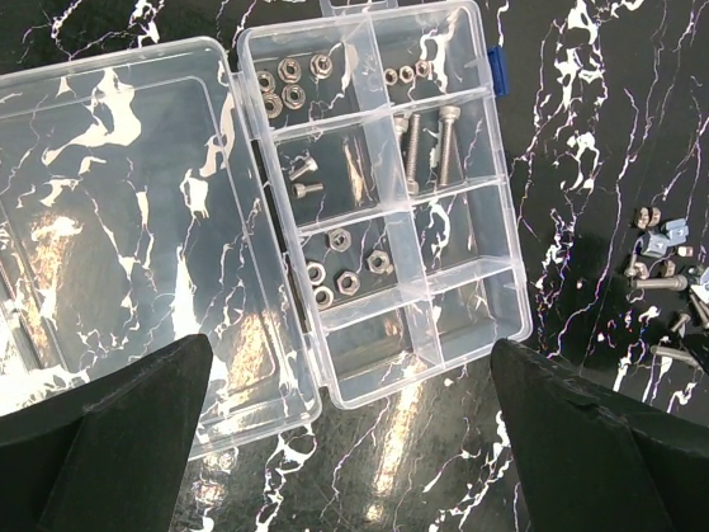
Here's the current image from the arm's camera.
Where along the depth axis is the spot at pixel x=497, y=531, counting from the camera? No need to be exact.
362 millimetres
For this image, determine the depth of the spot at pixel x=251, y=458. No need to be exact.
291 millimetres
The spot at pixel x=207, y=295 is how far from the camera? No need to be exact.
274 millimetres
How much is the distance from the spot at pixel x=251, y=458 to the spot at pixel x=497, y=531? No need to be exact.
203 millimetres
Is the spot at pixel x=316, y=334 nearer to the camera than the spot at pixel x=94, y=475, or the other way round?
the spot at pixel x=94, y=475
What's the range from the camera to the spot at pixel x=402, y=452? No need to be exact.
327 millimetres
Determine whether the spot at pixel x=338, y=282 is positioned at a distance of less than 220 millimetres from the camera. Write 1 for yes and 0 for no.
0
